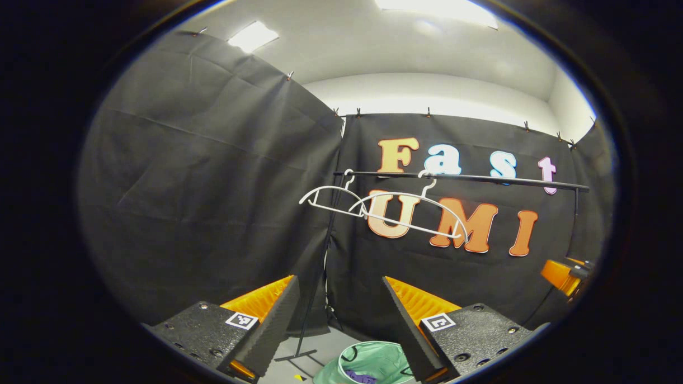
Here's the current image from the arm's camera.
Q: Distance of point (253, 98) from the lens?
A: It's 73.3 cm away.
Q: I want to know how far point (342, 141) is from the camera.
A: 130.8 cm or so.
Q: Quick one: depth of point (297, 150)?
A: About 101.3 cm.
Q: Does point (437, 271) or point (338, 204) sit farther from the camera?
A: Point (338, 204) is more distant.
